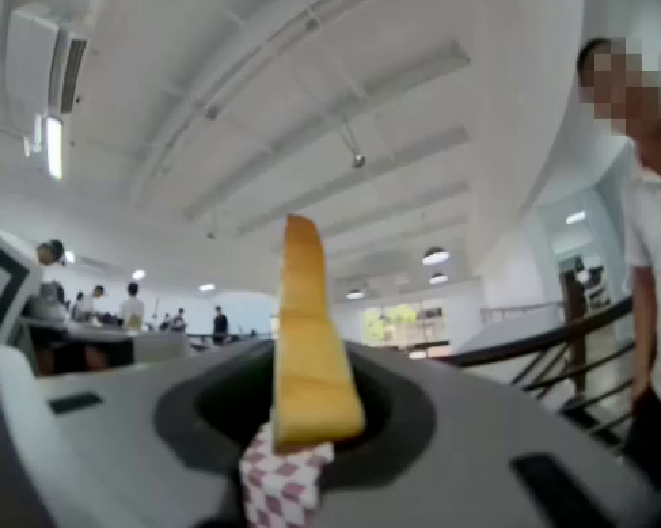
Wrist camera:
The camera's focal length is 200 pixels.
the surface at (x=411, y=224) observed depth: 4.71 metres
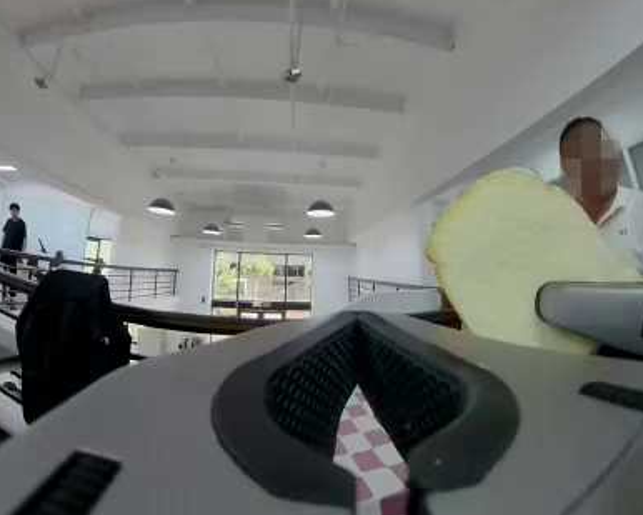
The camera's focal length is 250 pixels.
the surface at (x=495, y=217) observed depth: 0.14 metres
